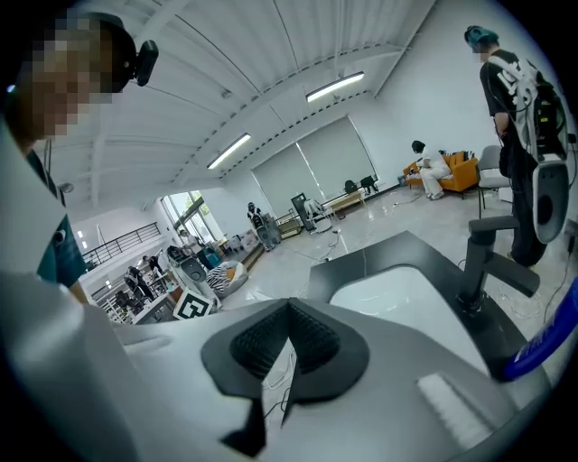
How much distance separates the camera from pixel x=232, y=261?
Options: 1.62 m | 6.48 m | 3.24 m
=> 3.24 m
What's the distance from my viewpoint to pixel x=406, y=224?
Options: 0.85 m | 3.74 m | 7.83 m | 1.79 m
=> 1.79 m
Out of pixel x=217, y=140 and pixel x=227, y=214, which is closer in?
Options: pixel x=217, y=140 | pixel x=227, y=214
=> pixel x=217, y=140
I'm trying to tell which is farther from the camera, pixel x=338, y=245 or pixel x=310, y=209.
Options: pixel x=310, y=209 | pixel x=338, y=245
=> pixel x=310, y=209
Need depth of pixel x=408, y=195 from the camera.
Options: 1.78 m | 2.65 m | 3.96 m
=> 2.65 m
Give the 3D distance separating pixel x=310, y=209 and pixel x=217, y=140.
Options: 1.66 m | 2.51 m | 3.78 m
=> 2.51 m
